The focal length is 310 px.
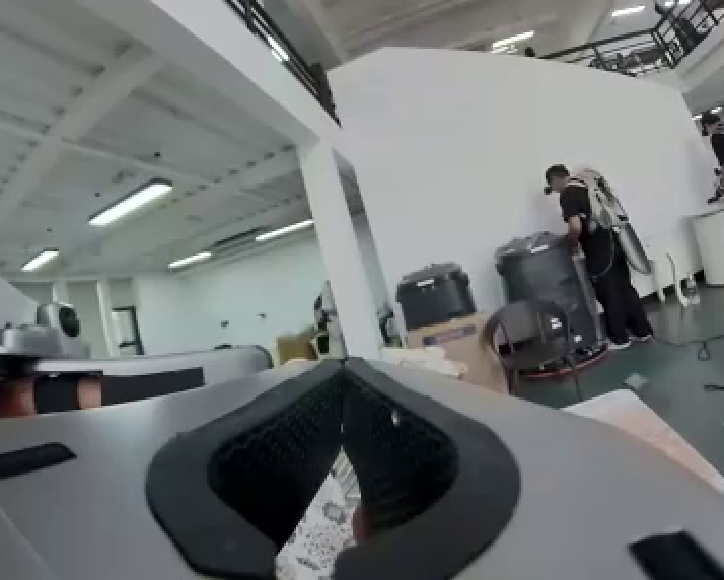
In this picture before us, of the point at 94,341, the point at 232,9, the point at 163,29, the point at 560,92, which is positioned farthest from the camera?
the point at 94,341

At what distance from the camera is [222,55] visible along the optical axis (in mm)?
1010

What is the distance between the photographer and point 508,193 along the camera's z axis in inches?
103.90

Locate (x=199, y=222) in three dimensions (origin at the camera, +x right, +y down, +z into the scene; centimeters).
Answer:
(-233.0, -89.7, 395.9)

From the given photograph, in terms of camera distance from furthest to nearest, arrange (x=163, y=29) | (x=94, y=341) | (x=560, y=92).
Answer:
(x=94, y=341)
(x=560, y=92)
(x=163, y=29)

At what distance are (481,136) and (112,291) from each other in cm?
667.4

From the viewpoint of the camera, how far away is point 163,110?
4.997 feet

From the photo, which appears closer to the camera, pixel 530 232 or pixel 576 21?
pixel 530 232

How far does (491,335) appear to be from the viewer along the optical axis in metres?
1.986

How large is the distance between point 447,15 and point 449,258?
19.350 feet

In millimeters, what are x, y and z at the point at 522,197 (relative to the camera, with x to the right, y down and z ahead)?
(1513, -798, 2615)

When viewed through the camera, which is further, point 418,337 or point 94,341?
point 94,341

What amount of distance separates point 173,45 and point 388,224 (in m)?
2.352

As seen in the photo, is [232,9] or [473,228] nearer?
[232,9]

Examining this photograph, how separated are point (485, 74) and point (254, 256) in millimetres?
4698

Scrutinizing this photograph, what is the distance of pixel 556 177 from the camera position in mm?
2171

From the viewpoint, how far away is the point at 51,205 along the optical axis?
206.8 cm

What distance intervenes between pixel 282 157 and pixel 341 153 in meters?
0.589

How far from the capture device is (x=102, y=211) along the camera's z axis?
208.0 cm

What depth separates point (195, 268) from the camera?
5661mm

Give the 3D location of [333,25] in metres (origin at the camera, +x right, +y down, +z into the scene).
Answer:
(-0.474, -4.999, 4.427)

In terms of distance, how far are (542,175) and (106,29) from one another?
3402mm

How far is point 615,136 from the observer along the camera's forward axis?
232.8cm
